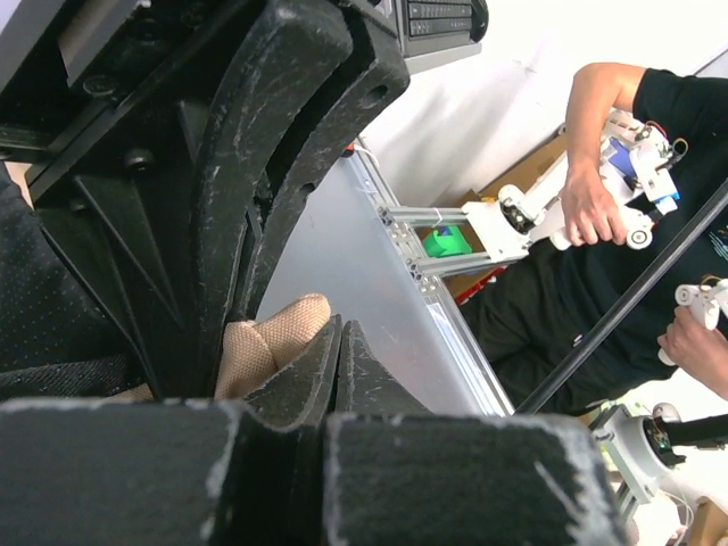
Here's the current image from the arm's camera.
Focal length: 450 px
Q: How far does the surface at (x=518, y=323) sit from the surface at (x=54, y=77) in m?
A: 1.037 metres.
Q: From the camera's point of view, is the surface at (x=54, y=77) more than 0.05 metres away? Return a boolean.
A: True
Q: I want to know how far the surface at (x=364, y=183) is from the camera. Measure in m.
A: 0.871 metres.
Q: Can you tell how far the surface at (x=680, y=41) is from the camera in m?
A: 1.532 metres.
